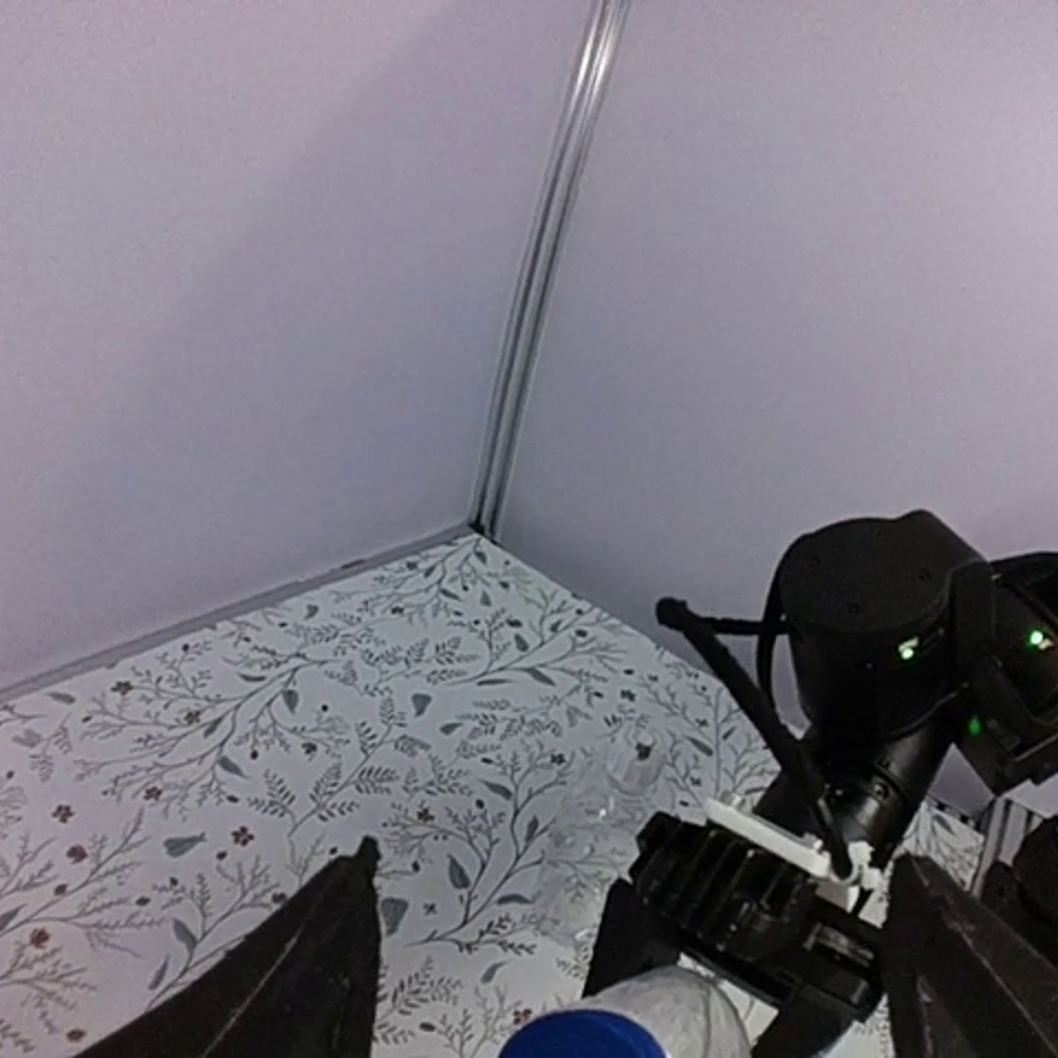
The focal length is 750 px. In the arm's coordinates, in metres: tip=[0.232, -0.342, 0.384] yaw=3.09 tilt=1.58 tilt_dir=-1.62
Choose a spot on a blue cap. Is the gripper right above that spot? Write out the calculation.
Blue cap: at (571, 1034)
Where the gripper would land: (552, 1042)
Error right in the image ≈ 0.003 m
Error up in the image ≈ 0.002 m
Image right, in the arm's axes = (cos(yaw), sin(yaw)) = (cos(3.09), sin(3.09)) = (-0.999, 0.052)
Image up, in the arm's axes = (-sin(yaw), cos(yaw)) = (-0.052, -0.999)
Move = error right × image right + error up × image up = 0.003 × (-0.999, 0.052) + 0.002 × (-0.052, -0.999) = (-0.003, -0.002) m
Target = tip + move = (0.232, -0.342) + (-0.003, -0.002) = (0.229, -0.344) m
Distance to move = √((-0.003)² + (-0.002)²) = 0.004 m
Lined up (within 0.02 m)? 0.004 < 0.02, so yes
